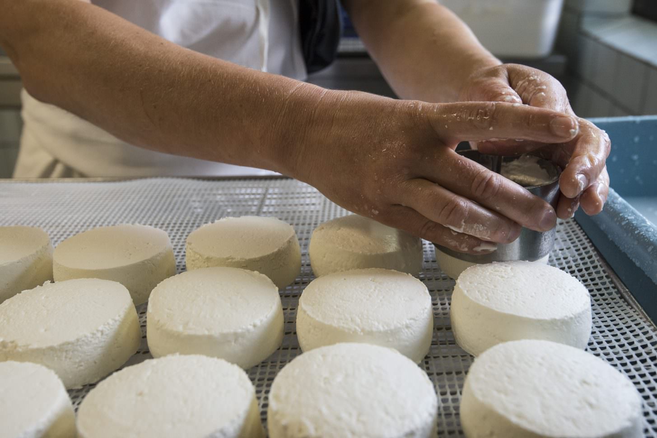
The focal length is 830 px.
Q: What is the distance between the camera and the stainless steel container?
A: About 55.3 centimetres.
Q: Is the camera closer to the spot at pixel column 223, row 149 than to the cheese round at pixel column 518, row 306? Yes or no?
A: no
Q: Could you check if the spot at pixel column 626, row 295 is closer to the camera than 97 centimetres? Yes or no?
A: yes
Q: In this picture, how far from the camera is the spot at pixel column 341, row 108?
A: About 53.1 centimetres.
